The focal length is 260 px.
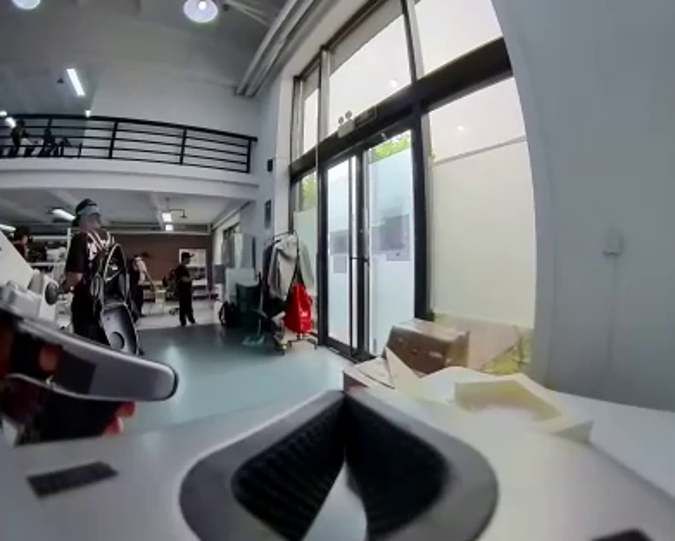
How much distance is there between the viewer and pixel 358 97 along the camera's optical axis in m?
2.770

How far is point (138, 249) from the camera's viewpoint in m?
5.003

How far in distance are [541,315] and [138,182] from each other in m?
5.370

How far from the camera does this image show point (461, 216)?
1.807 meters

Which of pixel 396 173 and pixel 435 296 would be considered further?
pixel 396 173

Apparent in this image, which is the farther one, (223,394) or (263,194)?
(263,194)

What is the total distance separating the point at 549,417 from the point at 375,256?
2152 mm

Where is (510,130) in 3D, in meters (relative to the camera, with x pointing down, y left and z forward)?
(-0.943, -1.171, 1.437)

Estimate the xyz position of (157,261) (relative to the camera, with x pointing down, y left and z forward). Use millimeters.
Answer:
(-167, 4045, 5241)

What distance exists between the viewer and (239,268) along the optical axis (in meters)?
4.575

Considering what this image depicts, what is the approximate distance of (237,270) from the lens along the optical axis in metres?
4.565

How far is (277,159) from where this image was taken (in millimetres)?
4010

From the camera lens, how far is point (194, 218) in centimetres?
525.3

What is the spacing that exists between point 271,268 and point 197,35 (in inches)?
200.81

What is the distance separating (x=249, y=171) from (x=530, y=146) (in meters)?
4.875

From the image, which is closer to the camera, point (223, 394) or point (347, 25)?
point (223, 394)

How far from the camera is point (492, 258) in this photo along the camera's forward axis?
5.314 ft

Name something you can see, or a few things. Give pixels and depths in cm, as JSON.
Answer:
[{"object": "box", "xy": [517, 401], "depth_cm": 62.3}]
